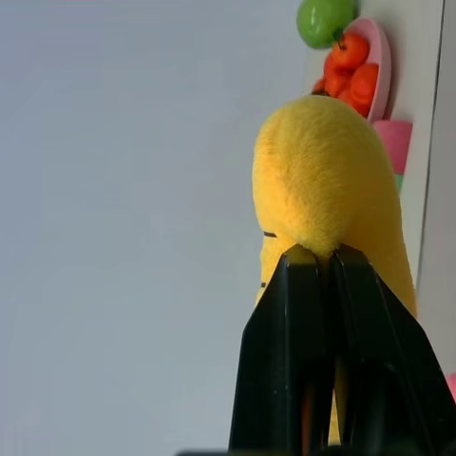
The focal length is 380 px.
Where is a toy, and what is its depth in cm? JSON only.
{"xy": [326, 195], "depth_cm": 9.0}
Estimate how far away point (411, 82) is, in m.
0.360
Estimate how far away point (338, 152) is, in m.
0.092
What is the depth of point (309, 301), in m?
0.069
